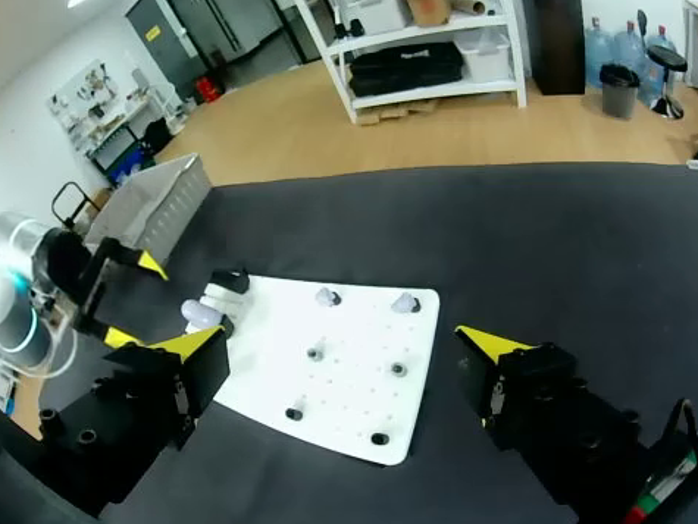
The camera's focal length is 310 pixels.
Is the separation between pixel column 213, row 297 and the camera under 0.2 m?
A: Yes B: No
B
Please report how much more distance separates the camera from pixel column 256, row 74 than from pixel column 347, row 81.
A: 1.80 m B: 2.87 m
A
Which object has the greater depth, pixel column 526, row 59 or pixel column 219, row 342?
A: pixel column 219, row 342 B: pixel column 526, row 59
B
Roughly how far is pixel column 468, row 276 from pixel column 507, row 50 in the actual scene?
A: 3.44 m B: 1.74 m C: 6.80 m
B
Estimate the distance that separates pixel column 256, row 74 and pixel column 347, row 81.
A: 2.63 m B: 3.93 m
A
the depth at pixel column 468, row 276?
A: 0.15 m B: 0.28 m
B
